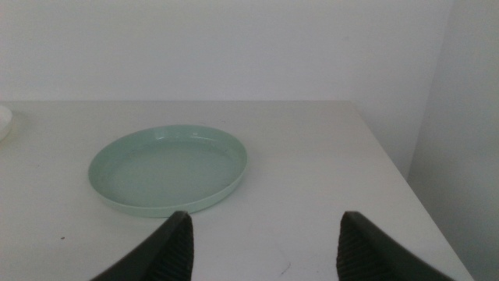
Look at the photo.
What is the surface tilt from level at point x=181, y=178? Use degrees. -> 0
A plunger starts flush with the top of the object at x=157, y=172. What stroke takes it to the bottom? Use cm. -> 1.7
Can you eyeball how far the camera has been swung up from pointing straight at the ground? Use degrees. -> 61
